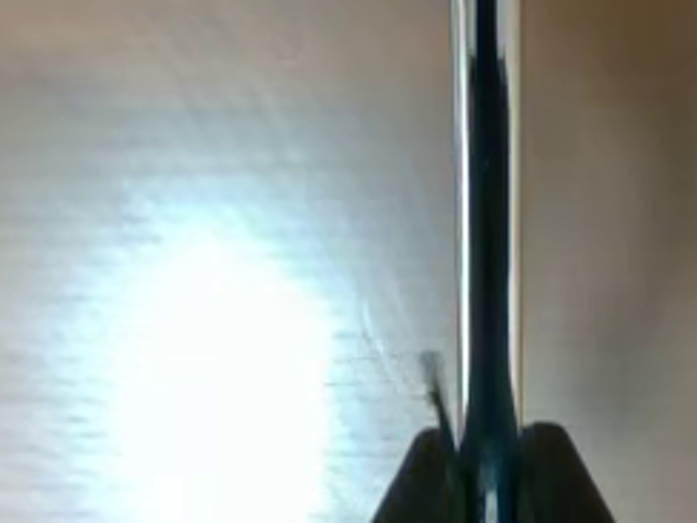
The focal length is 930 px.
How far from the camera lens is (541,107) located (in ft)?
0.468

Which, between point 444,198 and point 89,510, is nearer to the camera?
point 444,198

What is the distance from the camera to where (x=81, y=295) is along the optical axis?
0.172 meters

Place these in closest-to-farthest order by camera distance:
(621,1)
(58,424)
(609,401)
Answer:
(621,1), (609,401), (58,424)

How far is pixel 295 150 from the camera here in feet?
0.504

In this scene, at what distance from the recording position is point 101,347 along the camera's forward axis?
175 millimetres

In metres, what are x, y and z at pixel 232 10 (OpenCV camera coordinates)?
(-0.018, -0.040, 0.147)

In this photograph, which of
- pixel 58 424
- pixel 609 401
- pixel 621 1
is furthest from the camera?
pixel 58 424

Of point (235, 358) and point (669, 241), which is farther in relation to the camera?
point (235, 358)

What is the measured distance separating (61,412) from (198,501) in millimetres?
30

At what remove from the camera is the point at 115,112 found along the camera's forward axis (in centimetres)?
15.7

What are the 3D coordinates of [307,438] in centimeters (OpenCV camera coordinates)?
(-0.7, 3.2, 17.4)

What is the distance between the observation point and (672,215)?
0.145 metres

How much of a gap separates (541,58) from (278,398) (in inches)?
3.02

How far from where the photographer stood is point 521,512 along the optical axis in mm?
80

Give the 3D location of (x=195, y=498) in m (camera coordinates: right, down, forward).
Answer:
(-0.027, 0.044, 0.184)

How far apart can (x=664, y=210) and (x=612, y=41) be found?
1.14 inches

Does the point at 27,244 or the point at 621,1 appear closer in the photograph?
the point at 621,1

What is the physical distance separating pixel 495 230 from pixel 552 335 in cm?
2.1

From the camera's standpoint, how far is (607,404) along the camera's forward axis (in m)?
0.160

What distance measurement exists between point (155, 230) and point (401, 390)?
5.1 centimetres

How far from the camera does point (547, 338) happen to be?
15.8 cm
